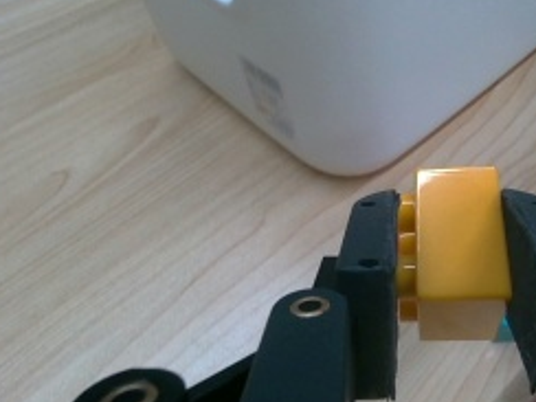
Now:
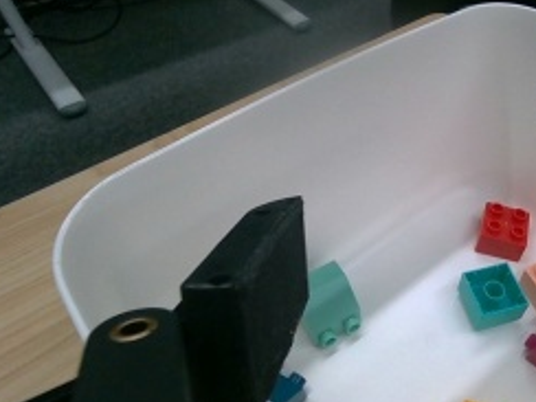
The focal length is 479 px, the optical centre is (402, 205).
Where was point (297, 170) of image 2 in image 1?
out of view
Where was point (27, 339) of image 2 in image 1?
[13, 35]
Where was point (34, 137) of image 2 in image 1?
hidden
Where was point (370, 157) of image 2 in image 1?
out of view
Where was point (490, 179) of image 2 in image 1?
out of view
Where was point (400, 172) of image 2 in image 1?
out of view
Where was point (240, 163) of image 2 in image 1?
out of view
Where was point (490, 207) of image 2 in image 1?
out of view
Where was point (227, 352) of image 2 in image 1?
on the gripper
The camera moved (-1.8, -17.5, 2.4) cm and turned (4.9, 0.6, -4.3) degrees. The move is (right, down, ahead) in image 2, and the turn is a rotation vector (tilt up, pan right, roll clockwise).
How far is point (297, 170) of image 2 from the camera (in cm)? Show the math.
Match in image 1: out of view, so can't triangulate
Depth by eye ≈ 23.9 cm
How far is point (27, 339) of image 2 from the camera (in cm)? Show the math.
Match in image 1: (13, 35)
Lens distortion: small
Without the rotation = (13, 35) rotated by (-4.9, -0.6, 4.3) degrees = (28, 51)
Disparity in y = 51 - 339 = -288 px
Pixels from centre = 51 - 205 = -154 px
Depth = (focal length * move down - pixels from centre * move ahead) / disparity = (479 * (-17.5) - (-154) * 2.4) / (-288) = (-8382.5 - (-369.6)) / (-288) = -8012.9 / (-288) = 27.8 cm
